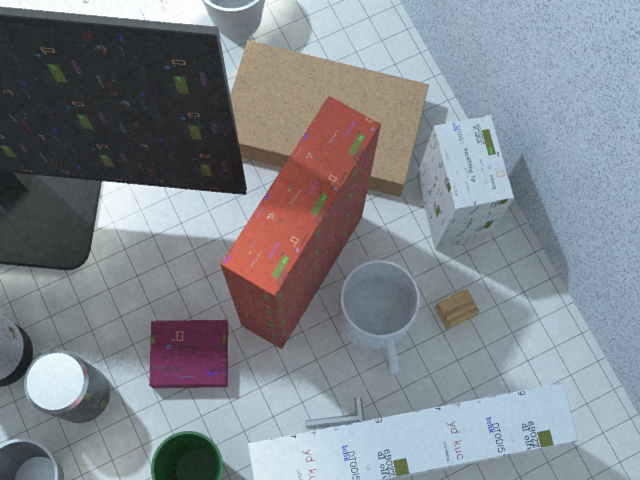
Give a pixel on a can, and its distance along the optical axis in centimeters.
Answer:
[66, 387], 96.6 centimeters

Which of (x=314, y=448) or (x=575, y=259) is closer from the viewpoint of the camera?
(x=314, y=448)

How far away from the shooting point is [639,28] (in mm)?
733

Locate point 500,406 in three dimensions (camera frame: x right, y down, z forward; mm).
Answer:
(169, 156, 885)

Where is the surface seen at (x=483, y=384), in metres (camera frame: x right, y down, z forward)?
(0.190, 0.168, 1.096)

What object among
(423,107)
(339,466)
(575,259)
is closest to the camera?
(339,466)

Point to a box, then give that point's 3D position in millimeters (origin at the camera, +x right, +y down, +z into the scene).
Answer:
[189,354], at (-148, 130, 1070)

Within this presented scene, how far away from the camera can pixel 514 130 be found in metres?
1.06

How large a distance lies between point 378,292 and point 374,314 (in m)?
0.03

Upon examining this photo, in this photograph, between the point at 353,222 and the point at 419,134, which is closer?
the point at 353,222

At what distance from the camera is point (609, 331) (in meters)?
1.06

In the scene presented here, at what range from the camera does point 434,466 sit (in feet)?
2.85

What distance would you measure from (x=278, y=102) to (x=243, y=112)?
44 millimetres

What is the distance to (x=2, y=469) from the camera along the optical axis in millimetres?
1023

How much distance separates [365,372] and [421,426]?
8.80 inches

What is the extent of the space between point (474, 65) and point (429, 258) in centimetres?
23.3

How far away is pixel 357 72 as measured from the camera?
1.15 meters

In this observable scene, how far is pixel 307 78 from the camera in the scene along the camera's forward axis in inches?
45.07

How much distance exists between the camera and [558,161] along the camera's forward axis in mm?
986
